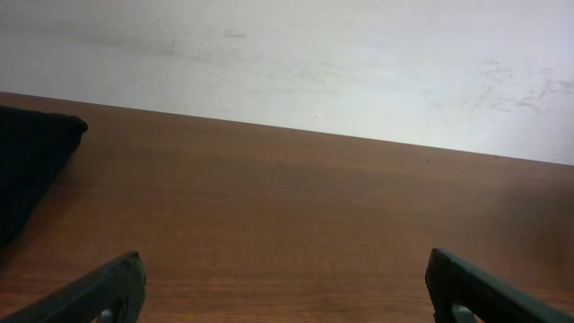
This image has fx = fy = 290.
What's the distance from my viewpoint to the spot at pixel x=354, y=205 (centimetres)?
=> About 43.3 centimeters.
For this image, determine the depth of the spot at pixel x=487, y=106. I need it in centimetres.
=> About 64.7 centimeters.
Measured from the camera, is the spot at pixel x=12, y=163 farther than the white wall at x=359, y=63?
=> No.
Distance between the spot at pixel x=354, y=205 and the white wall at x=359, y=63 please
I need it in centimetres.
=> About 30.2 centimeters.
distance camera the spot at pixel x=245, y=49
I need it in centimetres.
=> About 54.9 centimeters.
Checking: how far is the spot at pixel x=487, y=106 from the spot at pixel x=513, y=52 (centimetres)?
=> About 11.6 centimeters.
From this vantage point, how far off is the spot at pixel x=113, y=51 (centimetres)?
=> About 53.2 centimeters.
